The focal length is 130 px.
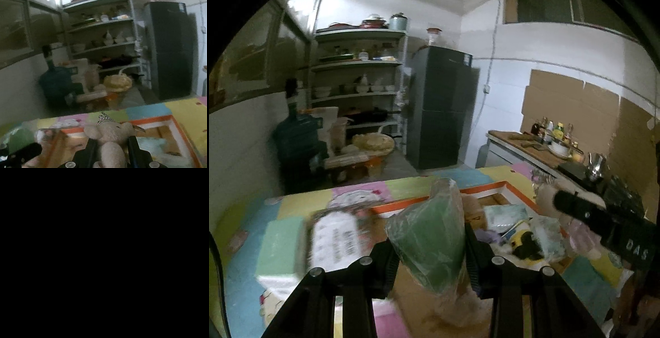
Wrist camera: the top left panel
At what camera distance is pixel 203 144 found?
207 millimetres

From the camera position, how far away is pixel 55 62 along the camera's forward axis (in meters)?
1.418

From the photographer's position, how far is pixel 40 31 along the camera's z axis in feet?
4.524

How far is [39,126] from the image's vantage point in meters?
0.438

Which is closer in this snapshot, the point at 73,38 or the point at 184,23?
the point at 184,23

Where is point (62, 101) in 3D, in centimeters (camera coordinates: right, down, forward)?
(-33.3, 14.0, 105.1)

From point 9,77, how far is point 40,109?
38.4cm

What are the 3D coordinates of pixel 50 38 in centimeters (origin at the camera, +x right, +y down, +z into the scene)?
(-70.4, -62.9, 163.0)

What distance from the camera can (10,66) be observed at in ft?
2.324

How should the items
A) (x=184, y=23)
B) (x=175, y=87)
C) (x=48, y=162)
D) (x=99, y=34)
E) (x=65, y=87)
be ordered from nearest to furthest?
(x=48, y=162), (x=65, y=87), (x=184, y=23), (x=175, y=87), (x=99, y=34)

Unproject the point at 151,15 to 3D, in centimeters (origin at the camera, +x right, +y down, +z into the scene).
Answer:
(60.1, -91.5, 150.5)

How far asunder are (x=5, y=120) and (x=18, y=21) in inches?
34.40

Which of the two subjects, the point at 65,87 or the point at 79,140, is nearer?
the point at 79,140

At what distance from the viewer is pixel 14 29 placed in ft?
2.910

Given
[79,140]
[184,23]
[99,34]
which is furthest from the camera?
[99,34]

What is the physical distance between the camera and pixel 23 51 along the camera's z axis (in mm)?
1009

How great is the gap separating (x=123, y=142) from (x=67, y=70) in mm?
1000

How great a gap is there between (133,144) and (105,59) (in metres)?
1.981

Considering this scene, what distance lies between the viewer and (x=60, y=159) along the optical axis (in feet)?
0.877

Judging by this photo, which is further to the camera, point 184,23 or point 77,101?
point 184,23

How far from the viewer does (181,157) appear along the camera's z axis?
0.511ft

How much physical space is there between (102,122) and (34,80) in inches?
39.54

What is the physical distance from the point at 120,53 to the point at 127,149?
2.125 m
